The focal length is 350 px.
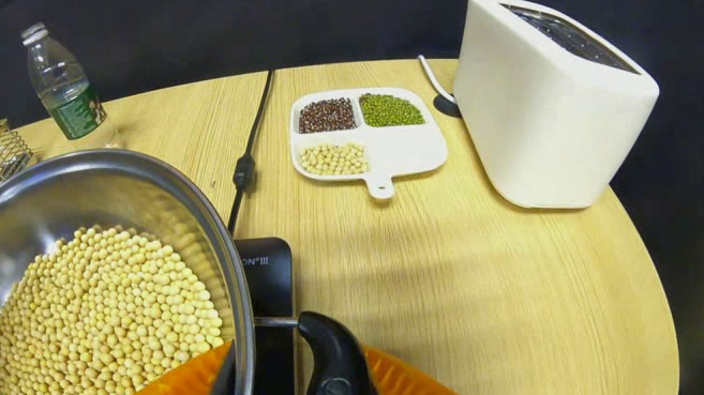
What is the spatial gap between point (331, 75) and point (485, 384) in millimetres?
454

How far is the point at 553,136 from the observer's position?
0.714ft

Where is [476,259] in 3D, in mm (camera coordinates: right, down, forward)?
(99, 54, 257)

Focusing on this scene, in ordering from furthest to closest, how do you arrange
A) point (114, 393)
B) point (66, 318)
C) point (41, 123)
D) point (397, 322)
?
point (41, 123) > point (397, 322) > point (66, 318) > point (114, 393)

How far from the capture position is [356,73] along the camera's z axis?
0.47 m

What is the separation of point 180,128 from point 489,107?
38.0cm

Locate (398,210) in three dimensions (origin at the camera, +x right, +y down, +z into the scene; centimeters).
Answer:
(4.0, 1.2, 29.5)

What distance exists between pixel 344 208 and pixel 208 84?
371mm

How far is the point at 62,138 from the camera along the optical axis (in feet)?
1.43

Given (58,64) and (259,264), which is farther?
(58,64)

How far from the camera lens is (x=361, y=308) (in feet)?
0.77

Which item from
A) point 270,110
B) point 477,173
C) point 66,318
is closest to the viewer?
point 66,318

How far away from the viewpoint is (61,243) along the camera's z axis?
0.18 metres

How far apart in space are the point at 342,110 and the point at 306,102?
1.97 inches

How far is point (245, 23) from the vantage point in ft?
1.54

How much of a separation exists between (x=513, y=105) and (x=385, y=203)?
5.71 inches

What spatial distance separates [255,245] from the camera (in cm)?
21.6

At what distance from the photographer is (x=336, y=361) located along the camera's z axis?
11.0cm

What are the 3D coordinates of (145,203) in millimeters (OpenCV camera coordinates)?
(-122, 4, 180)

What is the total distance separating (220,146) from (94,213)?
0.21 metres

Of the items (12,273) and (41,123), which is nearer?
(12,273)

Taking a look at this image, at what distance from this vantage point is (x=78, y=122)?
0.994 ft

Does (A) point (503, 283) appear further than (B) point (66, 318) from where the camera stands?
Yes
